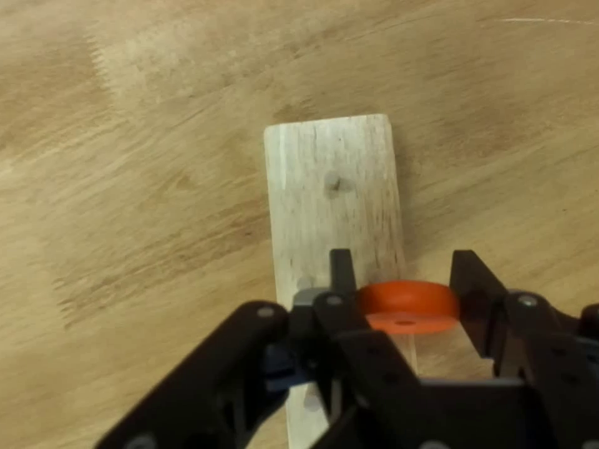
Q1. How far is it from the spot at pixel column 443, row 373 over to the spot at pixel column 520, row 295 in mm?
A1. 79

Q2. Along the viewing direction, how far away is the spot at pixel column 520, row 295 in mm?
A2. 126

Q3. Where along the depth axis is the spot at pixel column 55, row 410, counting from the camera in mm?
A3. 200

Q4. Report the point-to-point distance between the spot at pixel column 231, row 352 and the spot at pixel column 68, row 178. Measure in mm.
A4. 147

